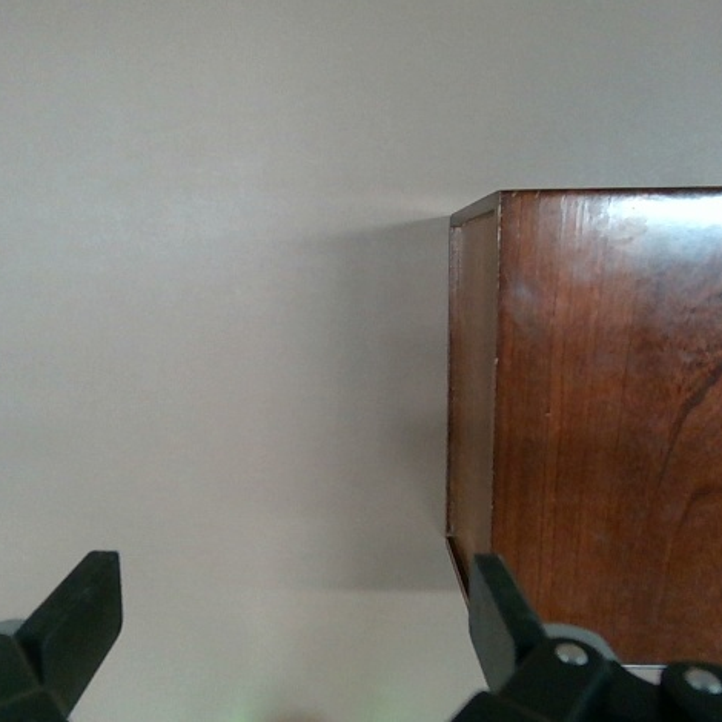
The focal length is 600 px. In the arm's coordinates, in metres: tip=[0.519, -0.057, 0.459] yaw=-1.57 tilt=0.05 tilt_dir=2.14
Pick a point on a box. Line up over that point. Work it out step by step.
Box: at (635, 446)
Going straight down, the gripper lands at: (343, 367)
Offset right in the picture ≈ 0.208 m
Offset up in the picture ≈ -0.030 m
Picture right, in the arm's axes = (cos(yaw), sin(yaw)) = (cos(-1.57), sin(-1.57)) = (0.001, -1.000)
Picture up, in the arm's axes = (-sin(yaw), cos(yaw)) = (1.000, 0.001)
Move = offset right × picture right + offset up × picture up = 0.208 × (0.001, -1.000) + (-0.030) × (1.000, 0.001) = (-0.030, -0.208) m
Target = tip + move = (0.519, -0.057) + (-0.030, -0.208) = (0.489, -0.265) m
Distance to move = √((-0.030)² + (-0.208)²) = 0.210 m
Lined up before moving (within 0.02 m)? 0.210 ≥ 0.02, so no
